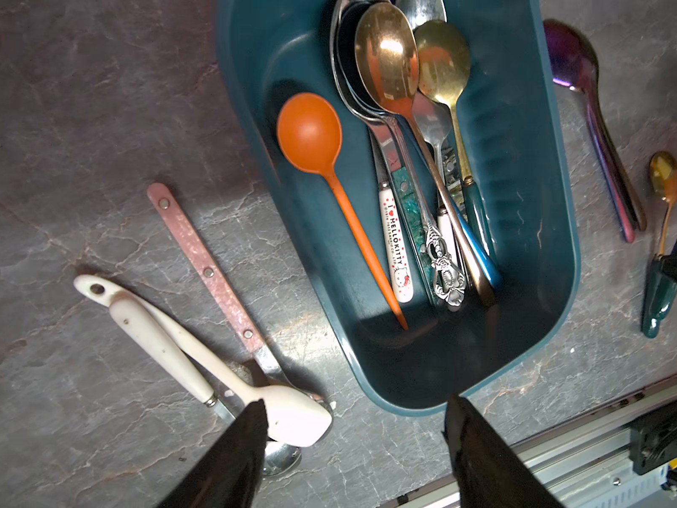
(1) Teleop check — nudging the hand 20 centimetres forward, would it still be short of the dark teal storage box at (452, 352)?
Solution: nope
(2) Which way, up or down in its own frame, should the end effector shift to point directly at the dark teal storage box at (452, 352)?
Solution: down
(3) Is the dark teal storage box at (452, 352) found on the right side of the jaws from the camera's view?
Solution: yep
